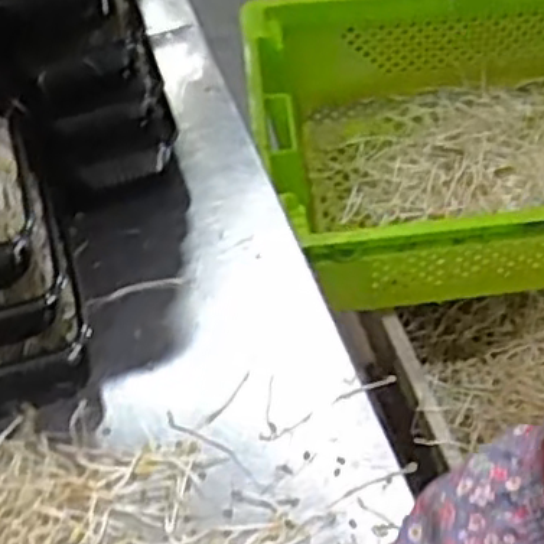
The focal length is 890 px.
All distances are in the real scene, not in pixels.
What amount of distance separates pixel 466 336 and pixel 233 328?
515 mm

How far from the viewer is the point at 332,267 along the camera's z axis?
0.969 metres

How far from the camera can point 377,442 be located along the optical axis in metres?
0.711

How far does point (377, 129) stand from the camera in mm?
1257

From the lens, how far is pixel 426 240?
95.5cm

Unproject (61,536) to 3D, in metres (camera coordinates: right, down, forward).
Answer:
(-0.156, 0.200, 0.685)

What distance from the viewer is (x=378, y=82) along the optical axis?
1280 mm

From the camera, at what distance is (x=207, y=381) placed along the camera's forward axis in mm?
762

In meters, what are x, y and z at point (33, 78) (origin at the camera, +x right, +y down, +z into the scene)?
(-0.190, -0.156, 0.768)

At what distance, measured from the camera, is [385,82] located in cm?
127.8

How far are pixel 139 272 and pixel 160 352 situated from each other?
0.293 feet

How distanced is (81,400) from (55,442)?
4.5 centimetres

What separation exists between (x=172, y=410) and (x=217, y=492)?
84 mm

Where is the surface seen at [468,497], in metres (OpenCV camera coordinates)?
(0.090, 0.103, 0.392)

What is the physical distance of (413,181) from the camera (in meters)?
1.152

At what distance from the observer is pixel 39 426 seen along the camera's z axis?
2.457 ft
